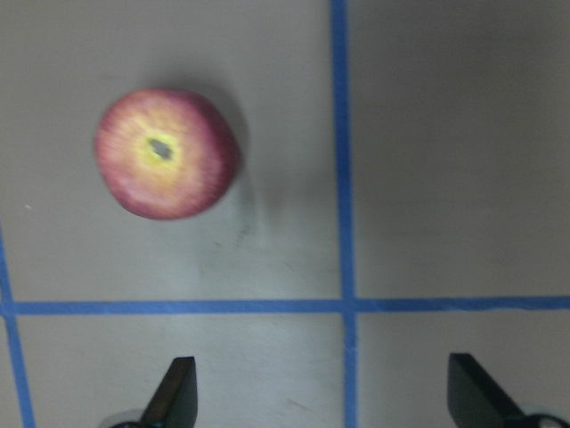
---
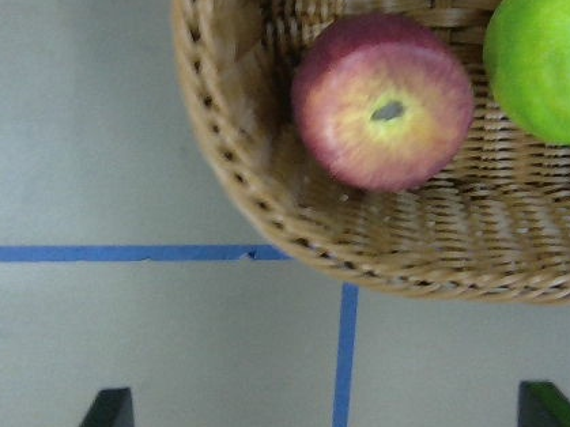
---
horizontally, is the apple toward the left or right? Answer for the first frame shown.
left

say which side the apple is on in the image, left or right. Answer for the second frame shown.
right

